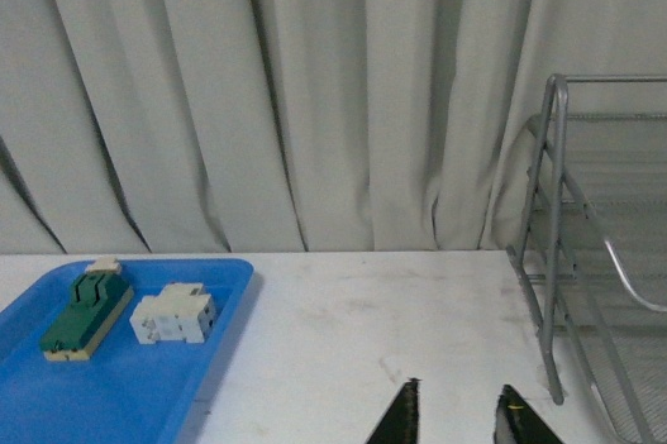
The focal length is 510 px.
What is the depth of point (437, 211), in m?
0.65
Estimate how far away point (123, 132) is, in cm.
58.2
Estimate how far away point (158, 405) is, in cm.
47.3
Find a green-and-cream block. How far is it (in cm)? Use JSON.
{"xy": [85, 318], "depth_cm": 53.9}
